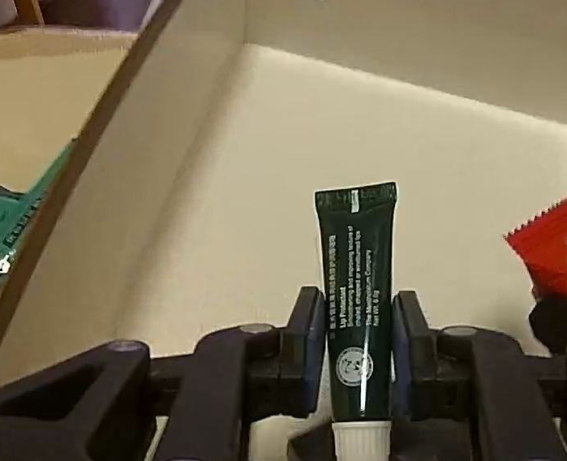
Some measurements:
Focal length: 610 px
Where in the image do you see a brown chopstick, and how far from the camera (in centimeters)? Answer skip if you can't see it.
skip
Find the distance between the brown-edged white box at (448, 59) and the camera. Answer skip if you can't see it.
34.7 cm.
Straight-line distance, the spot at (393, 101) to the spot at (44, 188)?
41.8 cm.
